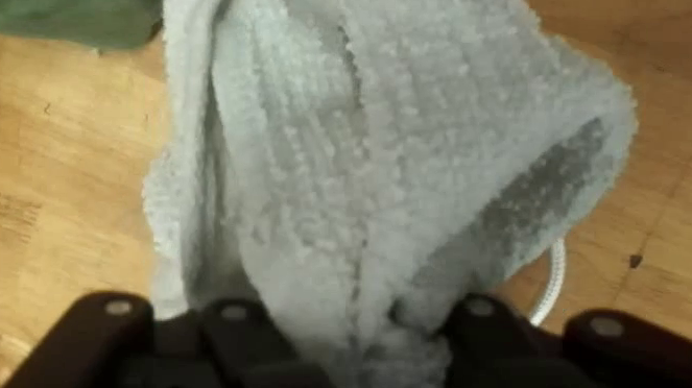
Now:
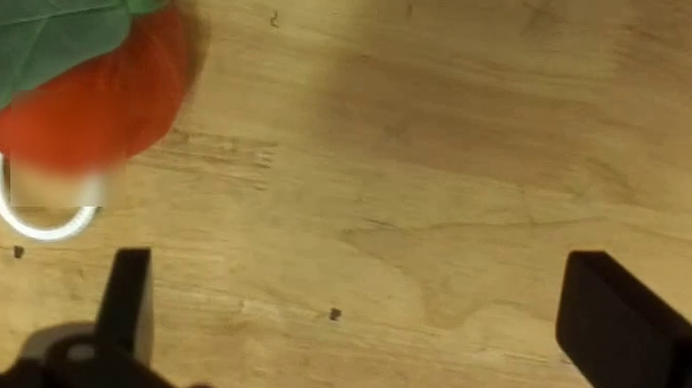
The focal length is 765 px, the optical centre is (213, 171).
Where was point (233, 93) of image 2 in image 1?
[11, 160]
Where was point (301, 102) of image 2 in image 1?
[61, 176]
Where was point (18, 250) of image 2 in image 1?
out of view
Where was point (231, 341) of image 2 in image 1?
out of view
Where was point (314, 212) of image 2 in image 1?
[65, 267]
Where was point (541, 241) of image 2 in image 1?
hidden
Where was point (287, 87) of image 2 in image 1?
[52, 162]
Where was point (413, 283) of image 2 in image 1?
hidden
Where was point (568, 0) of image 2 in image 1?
hidden
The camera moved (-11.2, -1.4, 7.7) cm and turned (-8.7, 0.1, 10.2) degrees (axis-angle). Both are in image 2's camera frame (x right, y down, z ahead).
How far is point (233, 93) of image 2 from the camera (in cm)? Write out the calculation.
Match in image 1: (11, 160)
Lens distortion: small
Corrected for the turn = (11, 160) rotated by (8.7, -0.1, -10.2) degrees = (-2, 80)
Disparity in x = -2 - 233 = -235 px
Pixels from centre = -2 - 213 = -215 px
Depth = (focal length * move right - pixels from centre * move ahead) / disparity = (765 * (-11.2) - (-215) * 7.7) / (-235) = (-8568 - (-1655.5)) / (-235) = -6912.5 / (-235) = 29.4 cm
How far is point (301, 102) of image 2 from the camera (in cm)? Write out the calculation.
Match in image 1: (61, 176)
Lens distortion: small
Corrected for the turn = (61, 176) rotated by (8.7, -0.1, -10.2) degrees = (51, 87)
Disparity in x = 51 - 301 = -250 px
Pixels from centre = 51 - 213 = -162 px
Depth = (focal length * move right - pixels from centre * move ahead) / disparity = (765 * (-11.2) - (-162) * 7.7) / (-250) = (-8568 - (-1247.4)) / (-250) = -7320.6 / (-250) = 29.3 cm
